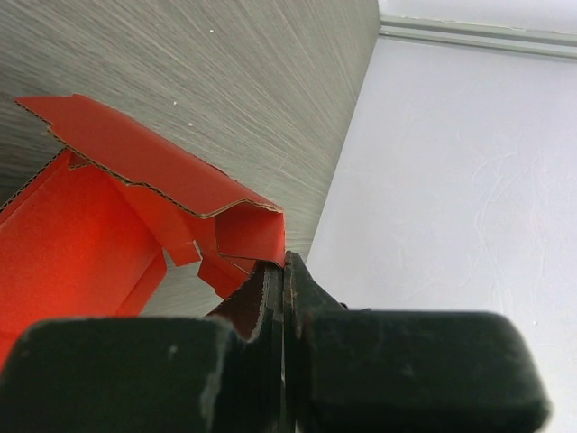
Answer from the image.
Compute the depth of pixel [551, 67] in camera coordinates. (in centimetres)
58.1cm

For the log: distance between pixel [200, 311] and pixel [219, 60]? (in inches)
8.7in

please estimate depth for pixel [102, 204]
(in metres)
0.186m

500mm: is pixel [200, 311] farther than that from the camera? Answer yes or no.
no

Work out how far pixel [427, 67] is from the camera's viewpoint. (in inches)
25.3in

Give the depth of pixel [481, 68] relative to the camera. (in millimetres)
614mm

